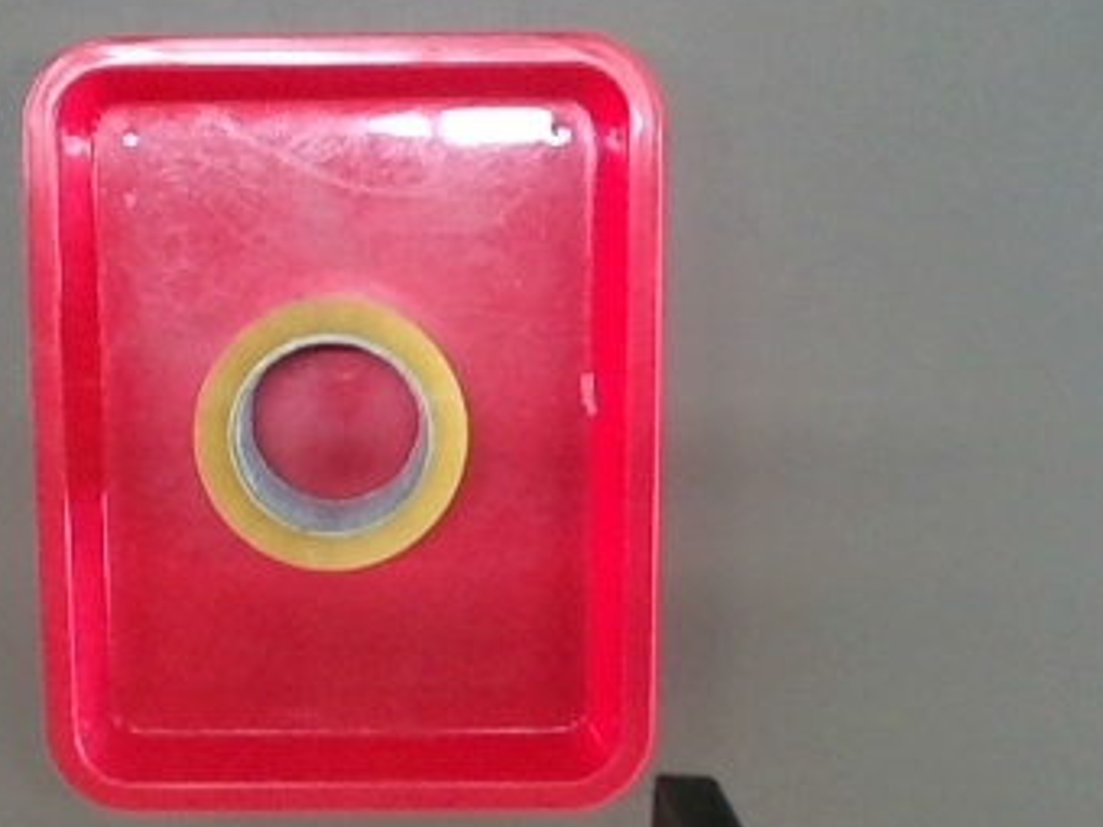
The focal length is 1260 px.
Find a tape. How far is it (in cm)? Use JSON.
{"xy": [300, 530], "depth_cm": 51.5}
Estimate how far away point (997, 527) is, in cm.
56.3
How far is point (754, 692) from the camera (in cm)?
57.3
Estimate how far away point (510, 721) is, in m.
0.57
